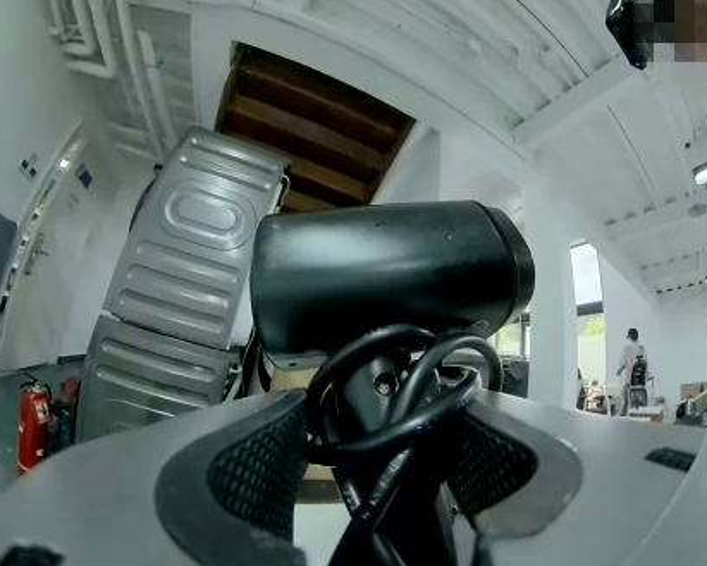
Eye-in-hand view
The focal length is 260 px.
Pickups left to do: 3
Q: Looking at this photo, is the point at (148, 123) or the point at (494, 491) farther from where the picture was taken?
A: point at (148, 123)
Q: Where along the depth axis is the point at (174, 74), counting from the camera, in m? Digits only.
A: 1.391
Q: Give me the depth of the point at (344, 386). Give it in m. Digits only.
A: 0.105
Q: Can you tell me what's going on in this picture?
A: A gripper holds a black, barrel-shaped device with its cord wrapped around it, inside a white room with ribbed grey metal panels, a red fire extinguisher and a person in the background.
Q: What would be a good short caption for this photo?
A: Gripper holding a corded black device
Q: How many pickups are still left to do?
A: 3 pickups
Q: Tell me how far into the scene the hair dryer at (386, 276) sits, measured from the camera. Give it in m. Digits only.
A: 0.106
